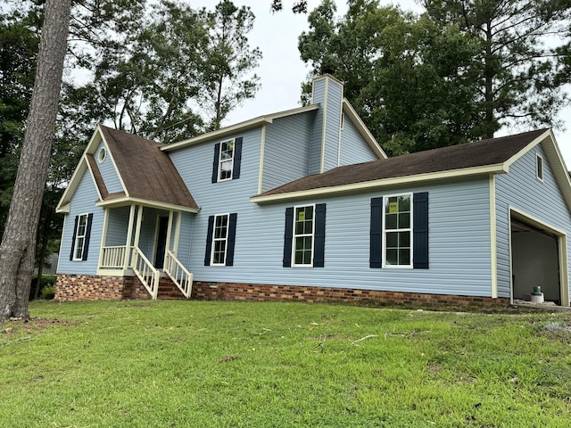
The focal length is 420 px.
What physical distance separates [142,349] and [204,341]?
769 mm

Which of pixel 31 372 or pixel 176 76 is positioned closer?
pixel 31 372

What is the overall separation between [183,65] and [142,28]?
10.0ft

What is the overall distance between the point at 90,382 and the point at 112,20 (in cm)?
2008

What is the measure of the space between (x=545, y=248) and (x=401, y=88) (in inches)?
474

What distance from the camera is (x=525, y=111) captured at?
71.2 ft

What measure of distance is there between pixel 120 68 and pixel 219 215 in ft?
47.3

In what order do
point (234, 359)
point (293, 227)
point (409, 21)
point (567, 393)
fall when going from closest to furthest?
point (567, 393)
point (234, 359)
point (293, 227)
point (409, 21)

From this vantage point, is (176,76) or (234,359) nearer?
(234,359)

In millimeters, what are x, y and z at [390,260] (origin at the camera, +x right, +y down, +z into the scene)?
(2372, 1060, 9398)

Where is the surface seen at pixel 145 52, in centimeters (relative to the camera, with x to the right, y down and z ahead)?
(-824, -956, 2452)

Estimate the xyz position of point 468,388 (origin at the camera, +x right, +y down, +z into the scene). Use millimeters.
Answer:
(1515, 1441, 3432)

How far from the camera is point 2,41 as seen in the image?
20.0m

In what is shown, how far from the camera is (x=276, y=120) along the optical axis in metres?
13.1

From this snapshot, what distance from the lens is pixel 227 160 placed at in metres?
13.8

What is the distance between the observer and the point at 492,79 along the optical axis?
22.8 metres

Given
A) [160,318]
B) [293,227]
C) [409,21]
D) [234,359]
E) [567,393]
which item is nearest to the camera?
[567,393]

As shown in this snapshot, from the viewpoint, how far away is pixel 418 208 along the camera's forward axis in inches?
355

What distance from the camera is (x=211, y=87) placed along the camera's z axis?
89.0 feet

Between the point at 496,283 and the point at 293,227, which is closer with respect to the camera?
the point at 496,283

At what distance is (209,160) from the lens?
47.3 feet

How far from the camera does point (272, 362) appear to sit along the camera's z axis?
170 inches

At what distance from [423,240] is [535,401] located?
5847 millimetres
